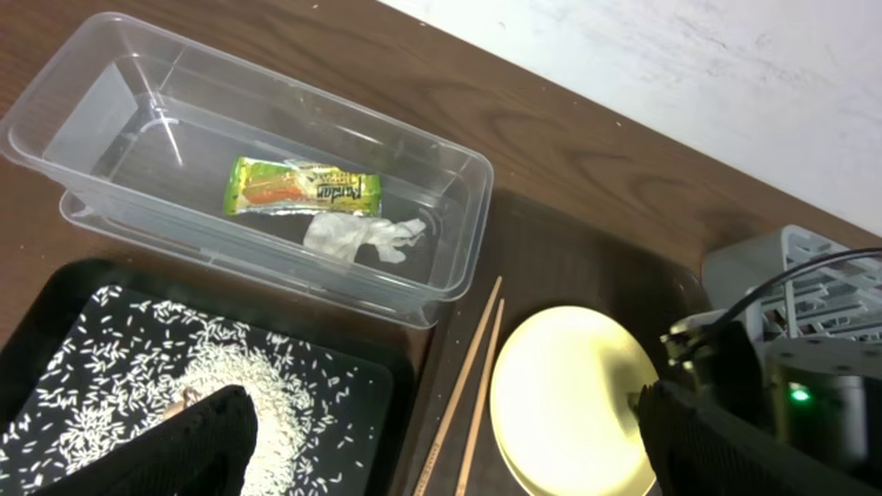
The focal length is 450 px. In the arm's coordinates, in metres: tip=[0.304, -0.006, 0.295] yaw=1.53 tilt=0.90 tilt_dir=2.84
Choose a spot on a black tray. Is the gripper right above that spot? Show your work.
Black tray: pixel (84, 276)
Spot straight below the gripper: (324, 428)
Offset right in the picture ≈ -0.194 m
Offset up in the picture ≈ 0.106 m
Picture right, in the arm's axes = (cos(yaw), sin(yaw)) = (cos(1.53), sin(1.53)) = (0.041, 0.999)
Picture up, in the arm's axes = (-sin(yaw), cos(yaw)) = (-0.999, 0.041)
Move = offset right · picture right + offset up · picture up = -0.194 · (0.041, 0.999) + 0.106 · (-0.999, 0.041) = (-0.114, -0.189) m
New position = tip + move = (0.304, -0.006) + (-0.114, -0.189) = (0.190, -0.195) m
Length of the move = √((-0.114)² + (-0.189)²) = 0.221 m
Lined up (within 0.02 m)? 0.221 ≥ 0.02, so no
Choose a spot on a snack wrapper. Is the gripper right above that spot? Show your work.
Snack wrapper: pixel (295, 186)
Spot straight below the gripper: (324, 428)
Offset right in the picture ≈ -0.049 m
Offset up in the picture ≈ 0.204 m
Picture right, in the arm's axes = (cos(yaw), sin(yaw)) = (cos(1.53), sin(1.53)) = (0.041, 0.999)
Picture up, in the arm's axes = (-sin(yaw), cos(yaw)) = (-0.999, 0.041)
Move = offset right · picture right + offset up · picture up = -0.049 · (0.041, 0.999) + 0.204 · (-0.999, 0.041) = (-0.206, -0.041) m
New position = tip + move = (0.304, -0.006) + (-0.206, -0.041) = (0.098, -0.047) m
Length of the move = √((-0.206)² + (-0.041)²) = 0.210 m
Lined up (within 0.02 m)? 0.210 ≥ 0.02, so no
